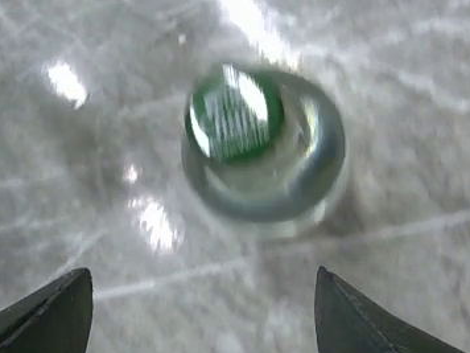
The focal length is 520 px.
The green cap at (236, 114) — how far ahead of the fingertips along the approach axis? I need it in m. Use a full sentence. In the gripper's forward direction, the gap from the tips to the green cap at (236, 114) measures 0.025 m.
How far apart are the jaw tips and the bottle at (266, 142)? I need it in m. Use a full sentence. The gap between the jaw tips and the bottle at (266, 142) is about 0.044 m.
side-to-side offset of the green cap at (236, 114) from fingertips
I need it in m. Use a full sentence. Measured left/right from the fingertips, the green cap at (236, 114) sits 0.010 m right.
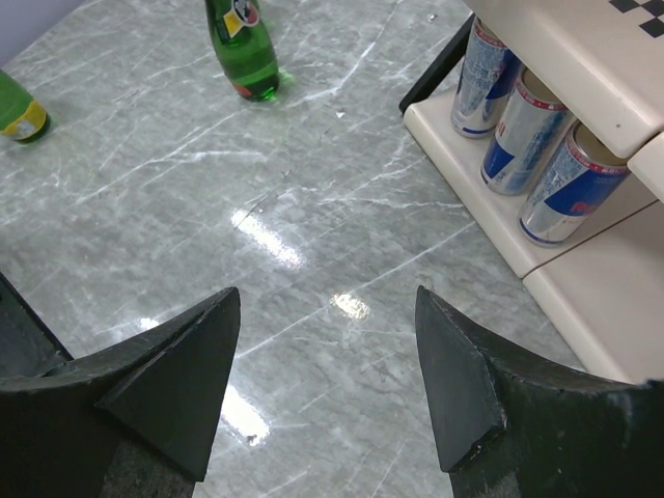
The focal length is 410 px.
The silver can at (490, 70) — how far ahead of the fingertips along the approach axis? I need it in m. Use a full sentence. In the gripper's forward direction, the gap from the tips to the silver can at (490, 70) measures 0.272 m.
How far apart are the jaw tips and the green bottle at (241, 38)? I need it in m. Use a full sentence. The gap between the jaw tips and the green bottle at (241, 38) is about 0.406 m.
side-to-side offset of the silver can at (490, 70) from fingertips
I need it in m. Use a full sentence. Measured left/right from the fingertips, the silver can at (490, 70) sits 0.137 m right.
